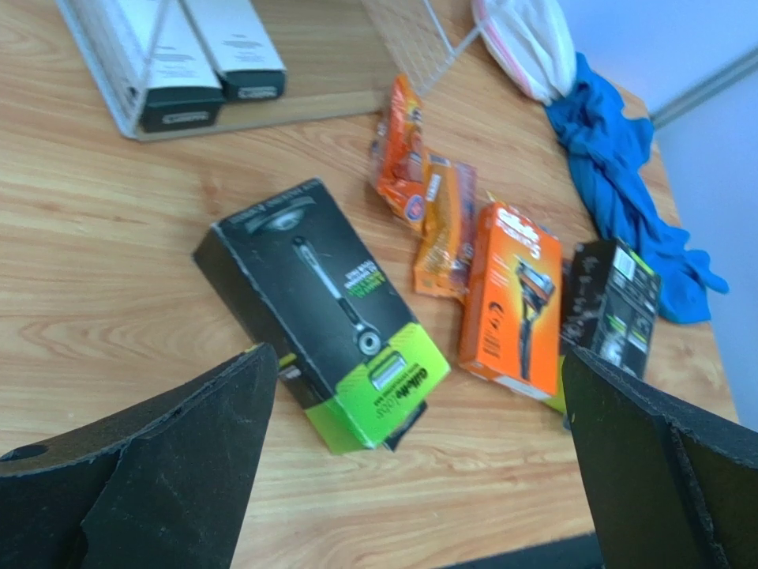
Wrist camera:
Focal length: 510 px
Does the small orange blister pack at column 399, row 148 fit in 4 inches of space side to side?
Yes
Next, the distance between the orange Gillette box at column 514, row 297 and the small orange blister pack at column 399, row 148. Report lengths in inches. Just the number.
7.1
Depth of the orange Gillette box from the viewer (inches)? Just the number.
19.2
